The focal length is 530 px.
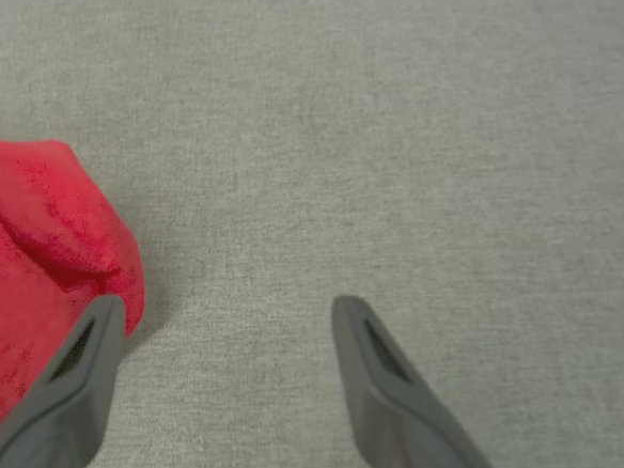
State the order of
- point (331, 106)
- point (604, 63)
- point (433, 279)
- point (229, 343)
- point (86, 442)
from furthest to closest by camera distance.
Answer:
point (604, 63) > point (331, 106) > point (433, 279) > point (229, 343) > point (86, 442)

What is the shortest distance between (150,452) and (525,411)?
0.128 metres

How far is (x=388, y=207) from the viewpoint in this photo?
0.225 meters

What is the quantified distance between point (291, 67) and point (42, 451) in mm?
234

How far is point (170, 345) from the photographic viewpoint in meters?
0.186

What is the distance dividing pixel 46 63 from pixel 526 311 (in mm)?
259

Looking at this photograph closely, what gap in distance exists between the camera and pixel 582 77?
276mm

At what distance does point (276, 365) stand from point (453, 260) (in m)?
0.081

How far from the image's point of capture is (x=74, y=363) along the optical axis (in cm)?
8.2

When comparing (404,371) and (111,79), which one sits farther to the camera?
(111,79)

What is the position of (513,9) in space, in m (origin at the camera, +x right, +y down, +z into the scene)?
(0.103, -0.117, 0.303)

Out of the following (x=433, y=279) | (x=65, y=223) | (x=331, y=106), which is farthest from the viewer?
(x=331, y=106)

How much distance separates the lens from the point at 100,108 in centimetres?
24.9

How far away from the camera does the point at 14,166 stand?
0.145 m

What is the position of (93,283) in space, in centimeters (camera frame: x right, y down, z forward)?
(-6.9, 1.5, 15.5)

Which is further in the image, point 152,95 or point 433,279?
point 152,95

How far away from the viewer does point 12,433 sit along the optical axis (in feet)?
0.216

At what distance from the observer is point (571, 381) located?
19.2cm

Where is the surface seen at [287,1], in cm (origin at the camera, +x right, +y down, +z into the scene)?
(-1.4, -12.8, 30.1)

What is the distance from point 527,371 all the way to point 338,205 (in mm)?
93

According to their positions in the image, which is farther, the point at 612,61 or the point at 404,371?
the point at 612,61

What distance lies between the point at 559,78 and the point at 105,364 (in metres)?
0.260

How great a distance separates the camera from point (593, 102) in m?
0.267
